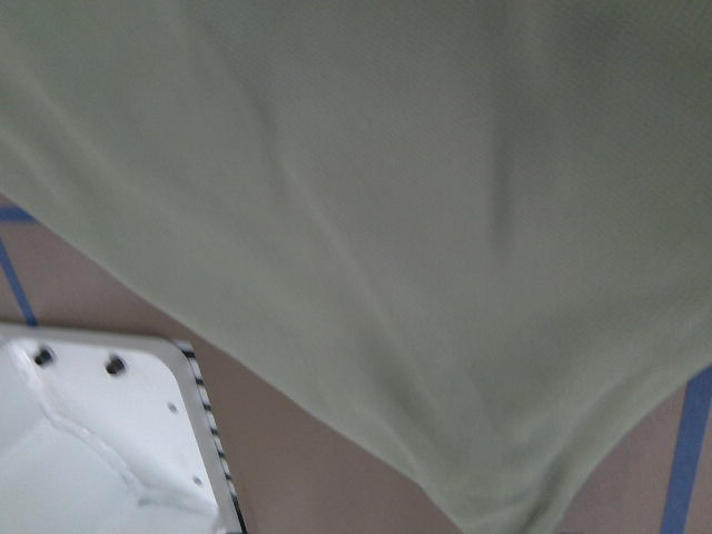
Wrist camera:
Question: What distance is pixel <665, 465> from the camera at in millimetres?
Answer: 237 millimeters from the camera.

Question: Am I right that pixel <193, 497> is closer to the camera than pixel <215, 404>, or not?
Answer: no

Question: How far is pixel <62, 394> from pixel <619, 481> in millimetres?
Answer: ~407 millimeters

